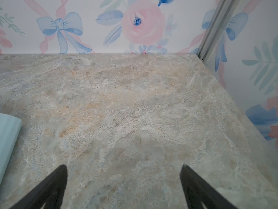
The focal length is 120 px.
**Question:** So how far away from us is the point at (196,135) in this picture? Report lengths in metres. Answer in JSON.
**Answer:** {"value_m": 0.248}

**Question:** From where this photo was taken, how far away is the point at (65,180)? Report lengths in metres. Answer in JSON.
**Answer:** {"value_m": 0.085}

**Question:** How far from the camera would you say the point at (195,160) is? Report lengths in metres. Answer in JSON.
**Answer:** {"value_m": 0.214}

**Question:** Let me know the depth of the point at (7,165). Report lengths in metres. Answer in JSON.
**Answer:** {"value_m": 0.162}

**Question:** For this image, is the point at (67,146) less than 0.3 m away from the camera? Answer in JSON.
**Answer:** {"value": true}

